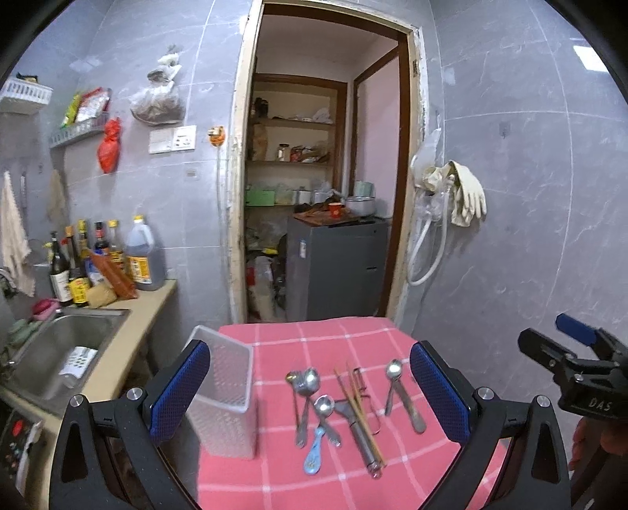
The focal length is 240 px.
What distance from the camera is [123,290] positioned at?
0.595 m

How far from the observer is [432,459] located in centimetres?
24.9

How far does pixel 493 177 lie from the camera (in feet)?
1.992

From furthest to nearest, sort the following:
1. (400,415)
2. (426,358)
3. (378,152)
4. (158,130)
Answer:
(378,152) > (158,130) > (400,415) > (426,358)

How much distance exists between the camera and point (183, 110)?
0.587 metres

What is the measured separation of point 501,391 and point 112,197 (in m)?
1.546

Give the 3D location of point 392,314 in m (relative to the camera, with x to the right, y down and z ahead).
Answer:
(0.398, 0.195, 1.116)

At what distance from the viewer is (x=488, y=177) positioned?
63.0 cm

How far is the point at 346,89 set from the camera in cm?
167.3

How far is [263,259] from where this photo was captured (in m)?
1.834

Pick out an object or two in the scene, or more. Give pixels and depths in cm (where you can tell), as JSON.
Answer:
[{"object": "blue-handled spoon", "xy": [314, 450], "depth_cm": 28.6}, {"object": "steel sink", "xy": [59, 348]}, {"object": "grey cabinet", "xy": [337, 267], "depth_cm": 133.8}, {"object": "doorway", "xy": [322, 176], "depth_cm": 210.1}, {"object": "pink checked cloth", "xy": [334, 337], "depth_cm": 53.8}, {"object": "hose", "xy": [444, 225], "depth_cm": 79.7}]

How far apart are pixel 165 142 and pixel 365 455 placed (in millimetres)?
956

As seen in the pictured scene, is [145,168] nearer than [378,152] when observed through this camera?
Yes

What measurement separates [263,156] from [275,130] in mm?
278

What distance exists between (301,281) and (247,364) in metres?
1.136

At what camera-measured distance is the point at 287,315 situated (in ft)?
6.136

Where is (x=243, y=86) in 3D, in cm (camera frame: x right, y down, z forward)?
(-22.6, -63.6, 61.7)
